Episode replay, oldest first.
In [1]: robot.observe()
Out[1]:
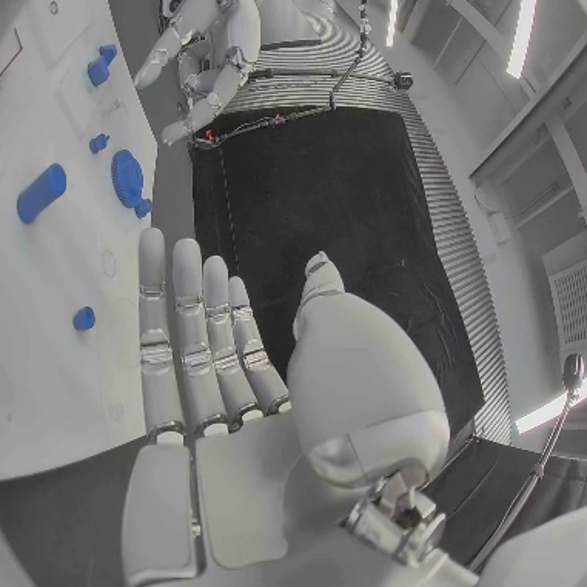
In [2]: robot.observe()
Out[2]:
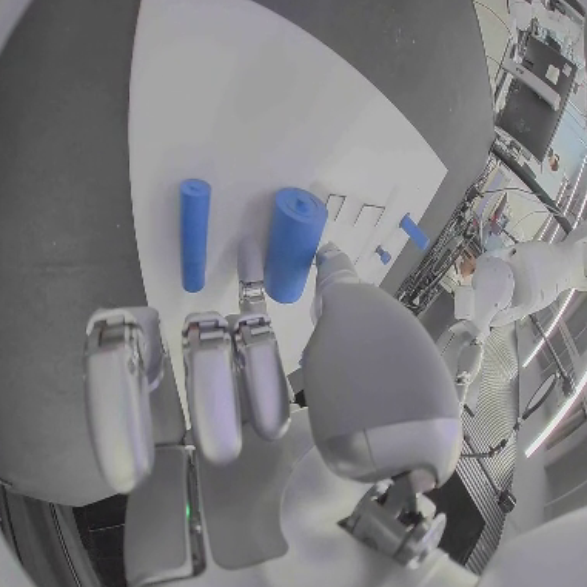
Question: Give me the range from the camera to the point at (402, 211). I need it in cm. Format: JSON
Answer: {"estimate_cm": 25}

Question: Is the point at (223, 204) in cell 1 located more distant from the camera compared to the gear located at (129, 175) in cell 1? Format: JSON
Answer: {"estimate": true}

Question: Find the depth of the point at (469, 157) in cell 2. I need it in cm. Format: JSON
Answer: {"estimate_cm": 31}

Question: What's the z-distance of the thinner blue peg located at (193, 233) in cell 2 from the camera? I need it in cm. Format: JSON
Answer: {"estimate_cm": 9}

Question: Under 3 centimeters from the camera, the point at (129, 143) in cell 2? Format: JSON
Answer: {"estimate": false}

